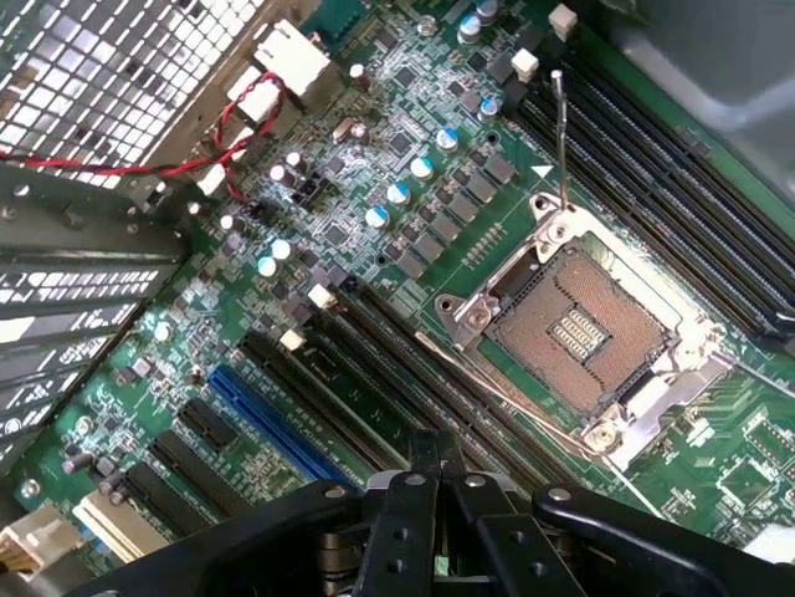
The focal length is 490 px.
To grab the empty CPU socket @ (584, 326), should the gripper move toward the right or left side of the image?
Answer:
right
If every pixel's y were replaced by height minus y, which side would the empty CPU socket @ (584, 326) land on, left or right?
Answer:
right
